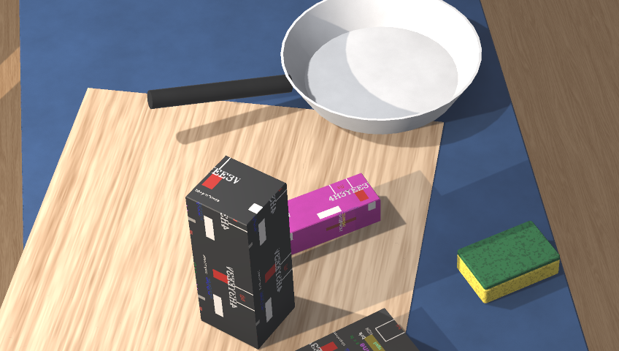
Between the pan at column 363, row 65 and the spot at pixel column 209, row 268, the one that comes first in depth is the spot at pixel column 209, row 268.
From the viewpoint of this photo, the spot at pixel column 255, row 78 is two hundred four centimetres away.
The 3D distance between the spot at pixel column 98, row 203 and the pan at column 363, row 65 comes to thirty-eight centimetres.
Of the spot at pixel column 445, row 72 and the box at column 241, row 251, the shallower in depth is the box at column 241, row 251.
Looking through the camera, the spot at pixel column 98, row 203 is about one hundred ninety-eight centimetres away.
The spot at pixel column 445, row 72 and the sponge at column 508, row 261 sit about thirty-three centimetres from each other.
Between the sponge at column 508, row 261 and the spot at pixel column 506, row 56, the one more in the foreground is the sponge at column 508, row 261.
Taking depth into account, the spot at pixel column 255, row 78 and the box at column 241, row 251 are thirty-seven centimetres apart.
